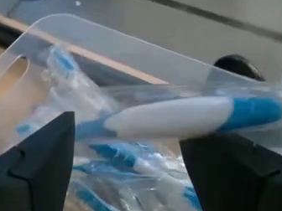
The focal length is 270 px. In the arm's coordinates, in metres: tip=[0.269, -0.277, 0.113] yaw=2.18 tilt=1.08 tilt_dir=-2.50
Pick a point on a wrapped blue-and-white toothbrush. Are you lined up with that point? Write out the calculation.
Wrapped blue-and-white toothbrush: at (184, 117)
Spot straight below the gripper: (129, 170)
Offset right in the picture: about 0.014 m
Offset up in the picture: about -0.016 m (as if seen from straight overhead; perspective puts the point's pixel above the landing spot)
Picture right, in the arm's axes = (cos(yaw), sin(yaw)) = (cos(2.18), sin(2.18)) = (-0.572, 0.820)
Picture up, in the arm's axes = (-sin(yaw), cos(yaw)) = (-0.820, -0.572)
Move = offset right * picture right + offset up * picture up = 0.014 * (-0.572, 0.820) + (-0.016) * (-0.820, -0.572) = (0.005, 0.021) m
Target = tip + move = (0.269, -0.277) + (0.005, 0.021) = (0.274, -0.256) m
Length of the move = sqrt(0.005^2 + 0.021^2) = 0.022 m
Lined up (within 0.02 m)? 0.022 >= 0.02, so no
